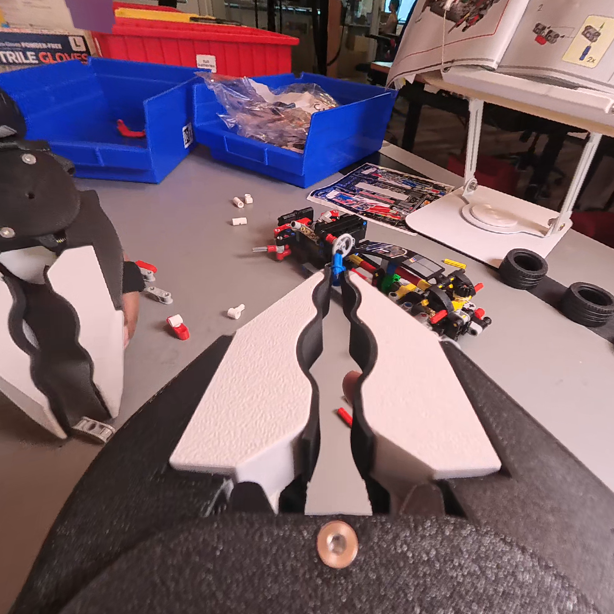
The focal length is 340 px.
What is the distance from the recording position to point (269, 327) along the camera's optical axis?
0.331ft

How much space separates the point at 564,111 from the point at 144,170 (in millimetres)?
485

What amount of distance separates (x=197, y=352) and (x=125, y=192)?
311 mm

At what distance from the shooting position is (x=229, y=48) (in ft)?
2.496

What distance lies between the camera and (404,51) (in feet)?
1.499

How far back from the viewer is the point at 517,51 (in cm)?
31.9

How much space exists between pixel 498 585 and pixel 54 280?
0.774ft

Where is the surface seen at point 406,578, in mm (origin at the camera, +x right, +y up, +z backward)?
(14, -37, -45)

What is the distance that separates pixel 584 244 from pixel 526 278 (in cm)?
17.6

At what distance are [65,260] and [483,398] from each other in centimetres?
22.5

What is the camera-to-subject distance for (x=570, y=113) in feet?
0.962

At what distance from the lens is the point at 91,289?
21.1cm

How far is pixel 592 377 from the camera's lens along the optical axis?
0.252 metres

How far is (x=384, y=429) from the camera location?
69 mm

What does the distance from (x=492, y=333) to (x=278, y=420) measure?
0.274 metres

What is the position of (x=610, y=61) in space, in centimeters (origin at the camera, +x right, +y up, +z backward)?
(25.6, 20.6, -26.2)

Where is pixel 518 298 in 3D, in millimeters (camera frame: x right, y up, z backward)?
(215, 8, -325)

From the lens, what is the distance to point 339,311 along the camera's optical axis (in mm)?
304
